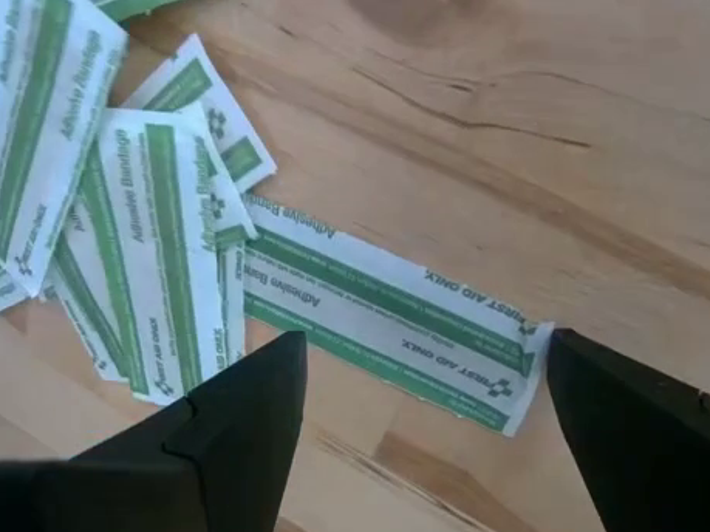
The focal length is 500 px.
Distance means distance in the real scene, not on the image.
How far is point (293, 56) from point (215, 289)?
66 millimetres

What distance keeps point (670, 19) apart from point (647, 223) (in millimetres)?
36

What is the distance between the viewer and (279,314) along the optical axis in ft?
0.456

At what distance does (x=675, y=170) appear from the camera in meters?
0.086

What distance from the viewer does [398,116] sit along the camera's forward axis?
0.331ft

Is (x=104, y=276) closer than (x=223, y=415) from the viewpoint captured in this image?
No

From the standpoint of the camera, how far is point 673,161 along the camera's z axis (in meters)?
0.086

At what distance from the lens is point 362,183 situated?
11.1 cm

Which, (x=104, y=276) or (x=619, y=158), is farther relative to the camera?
(x=104, y=276)

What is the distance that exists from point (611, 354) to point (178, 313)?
0.369 feet

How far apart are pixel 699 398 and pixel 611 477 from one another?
0.020 m

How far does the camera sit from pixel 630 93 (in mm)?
83

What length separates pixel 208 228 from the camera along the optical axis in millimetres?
128

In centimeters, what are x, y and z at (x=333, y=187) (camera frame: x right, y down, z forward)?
(-0.5, -1.8, 11.4)

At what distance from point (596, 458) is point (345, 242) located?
6.9 centimetres

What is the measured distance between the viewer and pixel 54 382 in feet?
0.593

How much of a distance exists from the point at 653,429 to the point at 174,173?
0.363 feet

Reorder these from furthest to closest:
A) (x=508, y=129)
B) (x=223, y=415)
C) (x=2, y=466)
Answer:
(x=508, y=129), (x=223, y=415), (x=2, y=466)

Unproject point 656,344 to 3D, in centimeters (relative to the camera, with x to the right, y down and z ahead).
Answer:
(6.5, 1.7, 10.3)

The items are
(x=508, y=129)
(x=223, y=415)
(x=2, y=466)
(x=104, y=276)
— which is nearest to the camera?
(x=2, y=466)

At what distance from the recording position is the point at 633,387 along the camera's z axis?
74 mm

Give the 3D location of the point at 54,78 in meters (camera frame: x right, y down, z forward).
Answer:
(-0.070, -0.044, 0.120)

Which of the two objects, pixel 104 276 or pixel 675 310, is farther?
pixel 104 276
